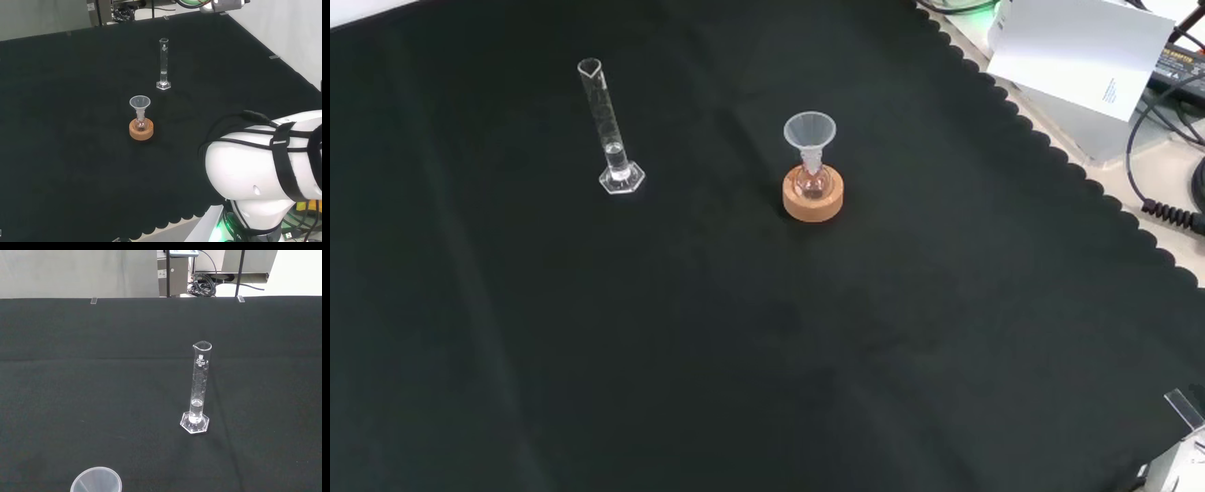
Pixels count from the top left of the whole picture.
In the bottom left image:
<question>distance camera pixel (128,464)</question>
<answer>That's 565 millimetres.</answer>
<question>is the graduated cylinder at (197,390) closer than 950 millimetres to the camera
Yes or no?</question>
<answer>yes</answer>
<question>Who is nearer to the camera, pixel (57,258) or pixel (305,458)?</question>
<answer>Pixel (305,458) is the nearer one.</answer>
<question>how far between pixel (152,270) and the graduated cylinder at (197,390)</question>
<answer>Around 1050 millimetres.</answer>
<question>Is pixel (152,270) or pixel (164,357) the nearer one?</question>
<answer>Pixel (164,357) is in front.</answer>
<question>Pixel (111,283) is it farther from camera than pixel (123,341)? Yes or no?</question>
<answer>yes</answer>
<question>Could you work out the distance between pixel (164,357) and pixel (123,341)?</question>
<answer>Around 133 millimetres.</answer>
